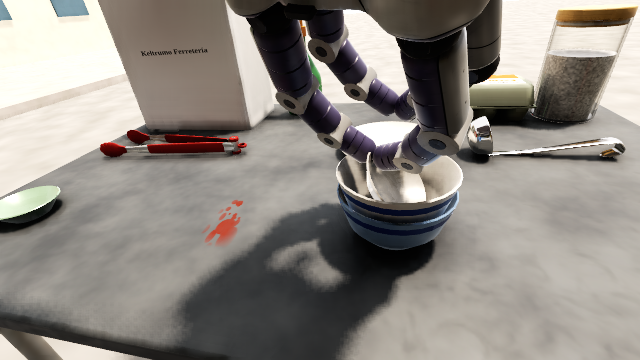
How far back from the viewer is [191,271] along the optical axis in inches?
11.67

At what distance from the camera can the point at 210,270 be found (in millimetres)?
296

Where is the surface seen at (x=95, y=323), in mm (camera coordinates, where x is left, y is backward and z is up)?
(191, -253, -122)

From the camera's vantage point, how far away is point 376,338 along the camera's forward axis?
0.224 m

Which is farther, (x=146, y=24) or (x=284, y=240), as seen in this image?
(x=146, y=24)

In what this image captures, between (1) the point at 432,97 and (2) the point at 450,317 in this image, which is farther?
(2) the point at 450,317

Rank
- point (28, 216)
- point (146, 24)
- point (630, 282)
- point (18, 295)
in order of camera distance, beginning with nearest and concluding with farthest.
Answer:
point (630, 282)
point (18, 295)
point (28, 216)
point (146, 24)

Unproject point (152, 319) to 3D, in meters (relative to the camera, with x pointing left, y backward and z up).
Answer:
(0.142, -0.253, -0.118)

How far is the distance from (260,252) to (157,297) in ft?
0.327

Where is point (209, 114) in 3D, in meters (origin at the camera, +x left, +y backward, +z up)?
(0.234, -0.633, 0.139)

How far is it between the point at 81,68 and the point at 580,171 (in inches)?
337.41

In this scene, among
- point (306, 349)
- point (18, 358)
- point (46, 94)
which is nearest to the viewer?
point (306, 349)

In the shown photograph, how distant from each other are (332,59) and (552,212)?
29.3 cm

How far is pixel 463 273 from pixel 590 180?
0.254 m

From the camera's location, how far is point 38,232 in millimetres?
373

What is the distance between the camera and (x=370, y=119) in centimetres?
63.1

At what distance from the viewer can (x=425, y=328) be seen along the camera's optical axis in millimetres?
227

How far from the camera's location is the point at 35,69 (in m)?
6.983

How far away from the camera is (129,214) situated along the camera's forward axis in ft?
1.286

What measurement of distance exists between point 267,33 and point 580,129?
0.579 metres

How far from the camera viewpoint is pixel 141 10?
551mm

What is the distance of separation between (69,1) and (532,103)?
13.235 meters

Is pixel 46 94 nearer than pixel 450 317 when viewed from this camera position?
No
